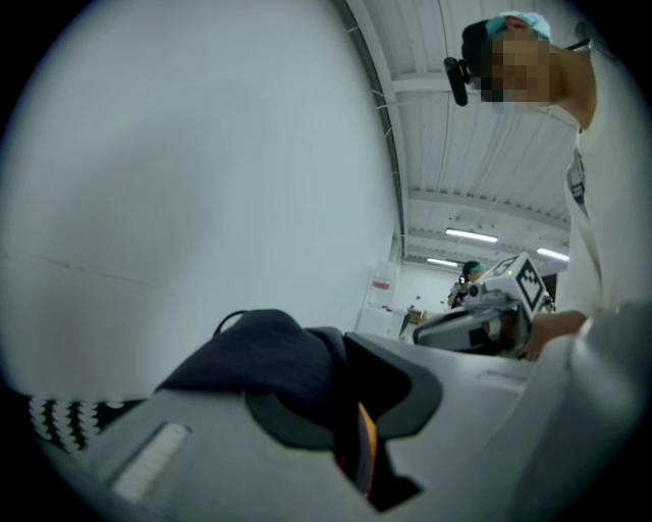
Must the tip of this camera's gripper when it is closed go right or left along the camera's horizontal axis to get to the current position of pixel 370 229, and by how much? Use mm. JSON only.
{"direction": "right", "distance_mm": 461}

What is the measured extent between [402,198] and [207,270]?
3.394 meters

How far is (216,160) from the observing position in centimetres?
33.1

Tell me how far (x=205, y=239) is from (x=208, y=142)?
10.75 inches

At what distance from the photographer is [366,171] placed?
4.311ft

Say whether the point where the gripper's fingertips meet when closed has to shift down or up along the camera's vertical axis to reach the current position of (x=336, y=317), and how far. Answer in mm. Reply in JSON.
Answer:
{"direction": "down", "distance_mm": 468}

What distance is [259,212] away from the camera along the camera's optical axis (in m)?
0.502

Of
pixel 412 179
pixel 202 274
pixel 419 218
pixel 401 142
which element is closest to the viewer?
pixel 202 274

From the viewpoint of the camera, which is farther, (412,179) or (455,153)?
(412,179)

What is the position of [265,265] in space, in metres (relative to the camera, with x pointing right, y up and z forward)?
(-0.252, -0.023, 0.576)

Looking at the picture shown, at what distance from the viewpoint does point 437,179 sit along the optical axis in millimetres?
2273

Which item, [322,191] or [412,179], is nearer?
[322,191]

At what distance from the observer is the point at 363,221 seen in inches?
57.81

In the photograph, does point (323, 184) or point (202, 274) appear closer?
point (202, 274)

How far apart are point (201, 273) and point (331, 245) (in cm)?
75.2

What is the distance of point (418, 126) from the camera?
4.841ft

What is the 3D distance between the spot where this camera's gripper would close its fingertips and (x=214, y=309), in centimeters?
49.7

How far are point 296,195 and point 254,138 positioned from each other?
287 millimetres

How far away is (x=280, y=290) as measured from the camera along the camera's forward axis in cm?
67.5

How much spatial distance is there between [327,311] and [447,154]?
8.825 ft

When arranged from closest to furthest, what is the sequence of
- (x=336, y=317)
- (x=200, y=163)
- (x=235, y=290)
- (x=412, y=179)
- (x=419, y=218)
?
(x=200, y=163)
(x=235, y=290)
(x=336, y=317)
(x=412, y=179)
(x=419, y=218)

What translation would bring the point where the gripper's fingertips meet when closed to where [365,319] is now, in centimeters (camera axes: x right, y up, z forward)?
(42.7, -68.6, 168.8)

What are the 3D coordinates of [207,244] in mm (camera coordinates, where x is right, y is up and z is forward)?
(-349, 44, 370)

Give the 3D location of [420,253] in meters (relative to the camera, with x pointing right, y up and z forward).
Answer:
(3.694, 0.259, 5.767)

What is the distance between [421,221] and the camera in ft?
12.882

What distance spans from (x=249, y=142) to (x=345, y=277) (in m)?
1.161

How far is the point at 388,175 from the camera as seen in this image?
7.134ft
